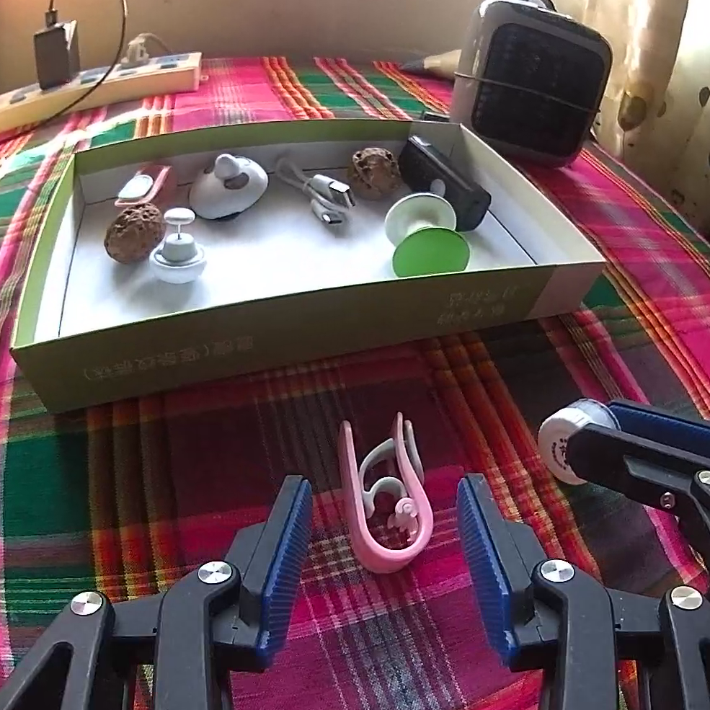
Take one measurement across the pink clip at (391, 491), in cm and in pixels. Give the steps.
Real size: about 2.4 cm
Edge pixels: (344, 501), (422, 485)
Size in pixels = sqrt((422 - 344)^2 + (501 - 485)^2) = 80 px
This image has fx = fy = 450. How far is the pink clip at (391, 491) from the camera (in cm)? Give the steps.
Distance = focal length * real size / size in pixels = 450 * 2.4 / 80 = 13.5 cm
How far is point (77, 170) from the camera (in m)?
0.179
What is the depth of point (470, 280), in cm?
15.7
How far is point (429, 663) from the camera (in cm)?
10.7
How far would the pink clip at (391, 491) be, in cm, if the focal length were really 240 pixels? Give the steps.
Distance = focal length * real size / size in pixels = 240 * 2.4 / 80 = 7.2 cm
